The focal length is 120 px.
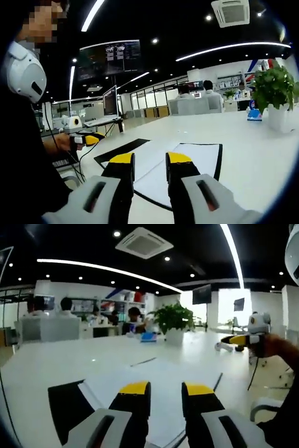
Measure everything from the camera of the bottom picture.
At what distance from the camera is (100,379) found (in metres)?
0.335

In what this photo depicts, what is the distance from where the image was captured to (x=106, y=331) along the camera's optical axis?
347.5 cm

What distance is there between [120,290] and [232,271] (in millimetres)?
5072

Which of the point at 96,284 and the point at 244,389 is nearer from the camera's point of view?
the point at 244,389

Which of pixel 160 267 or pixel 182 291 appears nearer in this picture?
pixel 160 267

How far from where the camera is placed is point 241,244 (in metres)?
1.592

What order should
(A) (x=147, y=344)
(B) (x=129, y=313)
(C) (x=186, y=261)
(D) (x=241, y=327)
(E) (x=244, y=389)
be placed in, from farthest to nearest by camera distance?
1. (C) (x=186, y=261)
2. (D) (x=241, y=327)
3. (B) (x=129, y=313)
4. (A) (x=147, y=344)
5. (E) (x=244, y=389)

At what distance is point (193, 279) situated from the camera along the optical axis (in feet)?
15.289

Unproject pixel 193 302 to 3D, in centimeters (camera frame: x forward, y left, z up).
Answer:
(226.9, -90.6, 70.5)

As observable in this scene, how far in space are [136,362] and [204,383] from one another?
0.980 feet

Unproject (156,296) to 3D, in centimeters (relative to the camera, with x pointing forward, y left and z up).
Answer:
(653.5, -38.6, 225.5)

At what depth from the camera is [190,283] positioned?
16.208 feet

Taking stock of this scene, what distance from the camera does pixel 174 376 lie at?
37.5cm

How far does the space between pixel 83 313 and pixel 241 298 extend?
5456mm

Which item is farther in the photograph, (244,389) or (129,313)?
(129,313)

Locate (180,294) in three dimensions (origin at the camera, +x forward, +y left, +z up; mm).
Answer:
(5790, -1574, 2154)

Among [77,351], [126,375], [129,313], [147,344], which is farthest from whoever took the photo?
[129,313]

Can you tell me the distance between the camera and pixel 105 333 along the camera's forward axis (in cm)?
345.0

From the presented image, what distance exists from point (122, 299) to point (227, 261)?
15.040ft

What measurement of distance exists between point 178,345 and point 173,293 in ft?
19.066

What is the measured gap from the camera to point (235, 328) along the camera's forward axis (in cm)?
281.6

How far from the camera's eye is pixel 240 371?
35.1 cm

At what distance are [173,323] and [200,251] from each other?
3.042m
